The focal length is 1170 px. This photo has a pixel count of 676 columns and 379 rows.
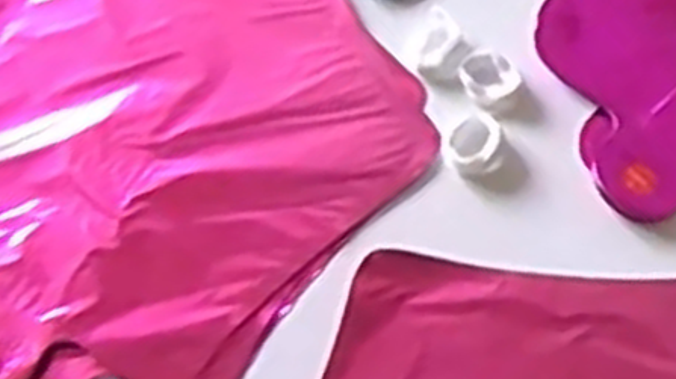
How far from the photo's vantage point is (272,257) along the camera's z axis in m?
0.510

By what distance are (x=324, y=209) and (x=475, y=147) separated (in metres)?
0.072

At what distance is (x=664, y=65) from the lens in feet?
1.738

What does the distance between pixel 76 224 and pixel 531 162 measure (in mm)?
204

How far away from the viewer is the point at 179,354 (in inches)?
19.58

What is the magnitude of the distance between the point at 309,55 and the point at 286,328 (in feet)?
0.432

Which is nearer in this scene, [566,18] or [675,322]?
[675,322]

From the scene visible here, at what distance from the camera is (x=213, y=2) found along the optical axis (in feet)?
1.864

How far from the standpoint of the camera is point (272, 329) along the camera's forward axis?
0.500 metres

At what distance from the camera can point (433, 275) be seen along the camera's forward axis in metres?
0.503

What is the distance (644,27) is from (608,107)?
1.78 inches

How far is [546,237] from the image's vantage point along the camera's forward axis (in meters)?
0.508

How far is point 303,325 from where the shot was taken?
0.498 metres

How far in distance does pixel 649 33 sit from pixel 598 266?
116 mm

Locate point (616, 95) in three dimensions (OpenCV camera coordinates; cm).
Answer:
(12.6, -4.3, 52.5)

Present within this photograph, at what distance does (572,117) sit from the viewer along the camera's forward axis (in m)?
0.525

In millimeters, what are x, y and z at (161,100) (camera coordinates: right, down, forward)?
(-81, -41, 542)

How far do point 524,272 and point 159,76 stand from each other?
191mm

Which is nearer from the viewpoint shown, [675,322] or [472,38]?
[675,322]

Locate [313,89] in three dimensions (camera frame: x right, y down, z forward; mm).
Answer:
(-11, -46, 540)
